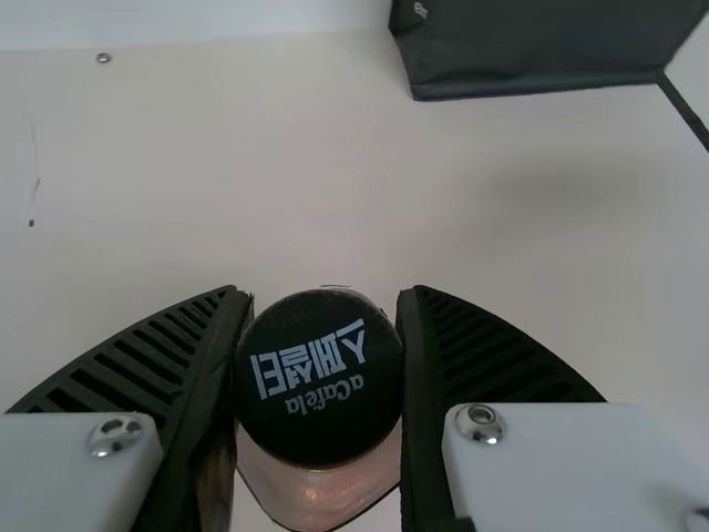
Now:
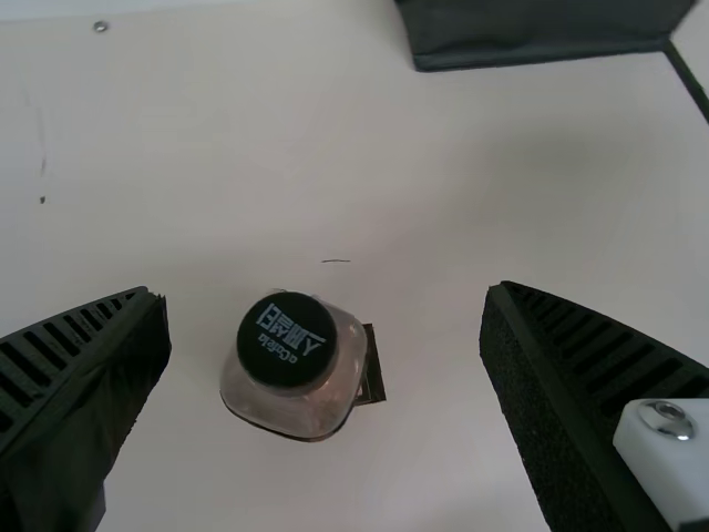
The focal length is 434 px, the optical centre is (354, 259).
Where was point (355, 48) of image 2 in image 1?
[353, 78]
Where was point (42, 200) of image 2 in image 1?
[31, 223]
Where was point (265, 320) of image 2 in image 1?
moved
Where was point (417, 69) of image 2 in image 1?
[414, 98]
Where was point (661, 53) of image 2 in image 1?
[656, 85]
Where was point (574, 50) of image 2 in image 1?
[570, 81]
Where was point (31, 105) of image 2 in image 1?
[29, 130]
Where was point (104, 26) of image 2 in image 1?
[107, 57]
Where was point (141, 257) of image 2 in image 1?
[130, 281]
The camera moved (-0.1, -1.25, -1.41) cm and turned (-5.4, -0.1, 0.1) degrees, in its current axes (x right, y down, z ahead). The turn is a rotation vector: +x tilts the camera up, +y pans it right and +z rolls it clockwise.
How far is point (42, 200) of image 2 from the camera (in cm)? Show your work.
Match in image 1: (31, 223)
Lens distortion: small
With the camera's turn undone = (31, 223) rotated by (5.4, 0.1, -0.1) degrees = (28, 182)
Disparity in y = 182 − 200 = -18 px
Pixels from centre = 182 − 259 = -77 px
Depth = (focal length × move down − pixels from centre × move ahead) ÷ disparity = (434 × (-1.25) − (-77) × (-1.41)) ÷ (-18) = (-542.5 − 108.57) ÷ (-18) = -651.07 ÷ (-18) = 36.2 cm
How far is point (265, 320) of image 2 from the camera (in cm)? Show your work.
Match in image 1: it moved, so can't triangulate
Estimated depth ≈ 16.2 cm
